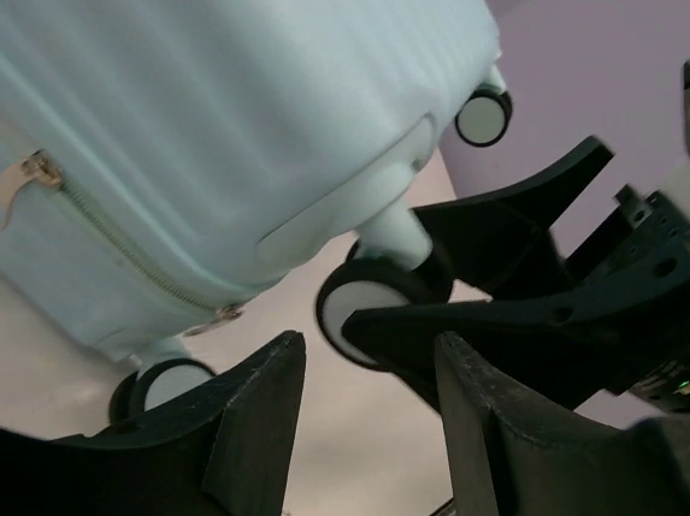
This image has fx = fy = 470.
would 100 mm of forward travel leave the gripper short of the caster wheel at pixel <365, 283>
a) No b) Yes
a) No
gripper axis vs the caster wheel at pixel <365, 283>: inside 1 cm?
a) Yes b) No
b) No
